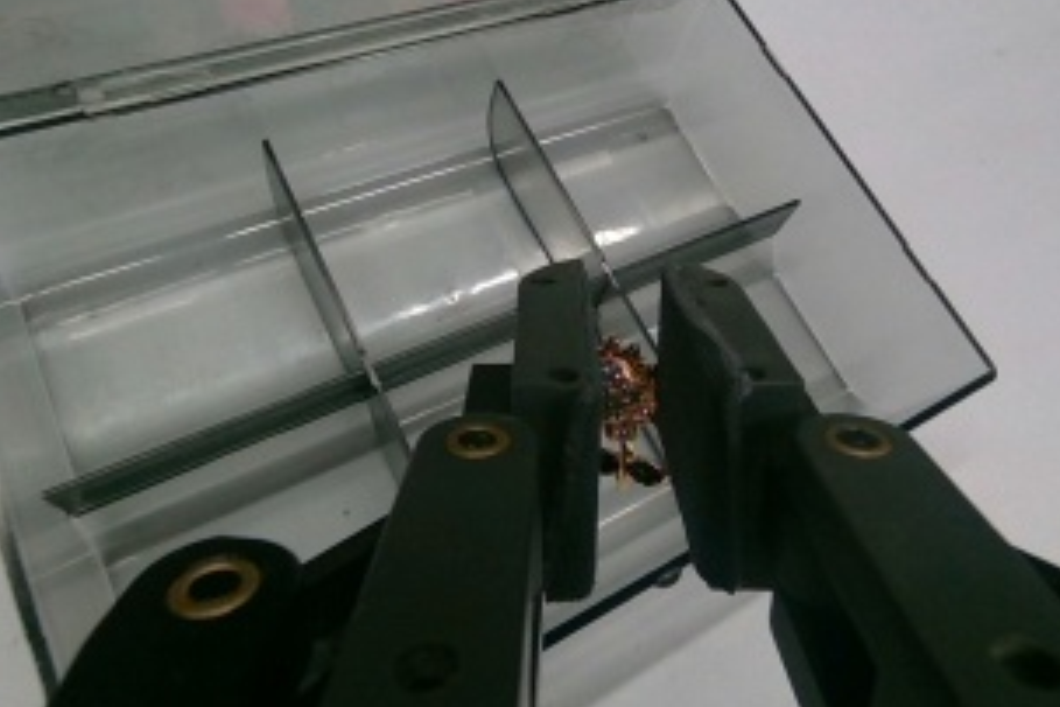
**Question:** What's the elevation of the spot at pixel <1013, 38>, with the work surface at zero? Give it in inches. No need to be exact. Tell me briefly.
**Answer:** Its height is 0 in.

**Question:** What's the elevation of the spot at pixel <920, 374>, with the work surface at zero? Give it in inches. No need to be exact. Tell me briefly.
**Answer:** Its height is 1 in.

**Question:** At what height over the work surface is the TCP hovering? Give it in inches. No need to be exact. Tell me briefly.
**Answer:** The drop is 3 in.

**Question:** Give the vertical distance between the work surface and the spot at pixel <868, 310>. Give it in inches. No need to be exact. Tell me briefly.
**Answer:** Its height is 1 in.

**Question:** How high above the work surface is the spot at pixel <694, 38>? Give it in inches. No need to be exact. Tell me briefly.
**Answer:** Its height is 1 in.

